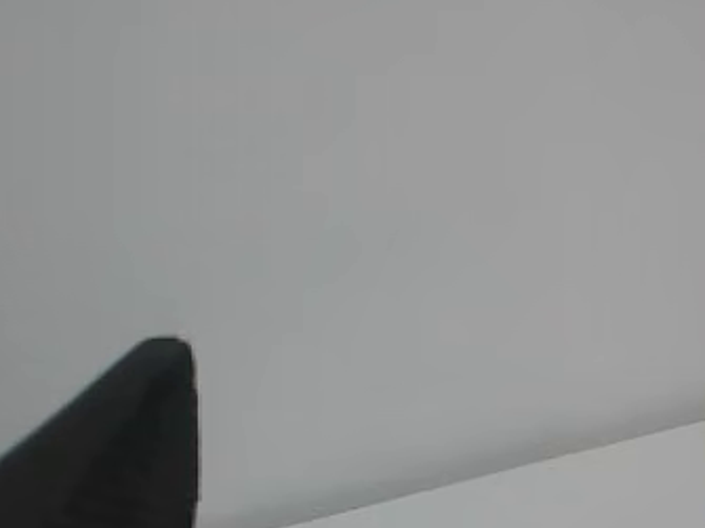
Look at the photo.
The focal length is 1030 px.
Input: Tell me the distance from the camera to the surface at 331,72. Give it in cm. Round it.
Output: 57
Input: What is the distance between the surface at 331,72 and the surface at 546,417, measured point to point in cm? Round it.
Output: 28
Input: The surface at 323,32 or the surface at 268,518, which one's closer?
Output: surface at 323,32
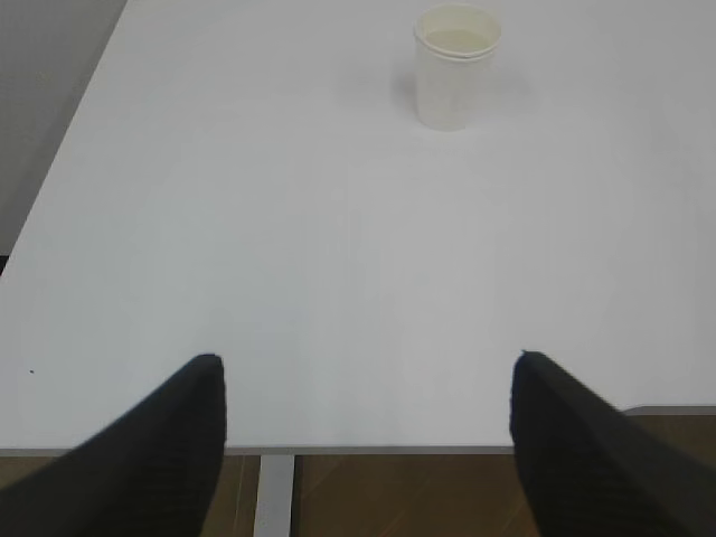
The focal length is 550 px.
Input: Tell me the distance from the camera to the surface at 452,112. Give it in cm. Round it.
Output: 49
Input: What is the distance between the surface at 452,112 and the surface at 239,406, measured point to point in cm? Round it.
Output: 31
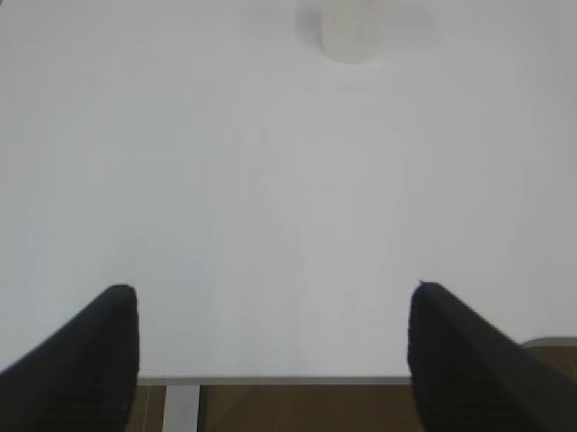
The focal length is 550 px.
Input: Tell me the distance from the camera to the surface at 186,303. Give it in cm. Round it.
Output: 37
Input: What is the distance between the surface at 13,66 and the surface at 245,221, measured point to point in cm? Round it.
Output: 27
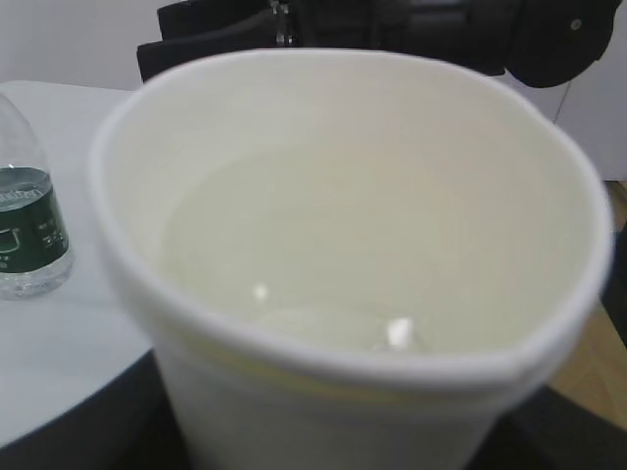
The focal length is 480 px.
Input: Tell me the distance from the camera to the surface at 33,377. Give it in cm. Round it.
Output: 30
Input: What is the distance between the surface at 33,377 and the surface at 94,382, measured point to point in cm? Round it.
Output: 4
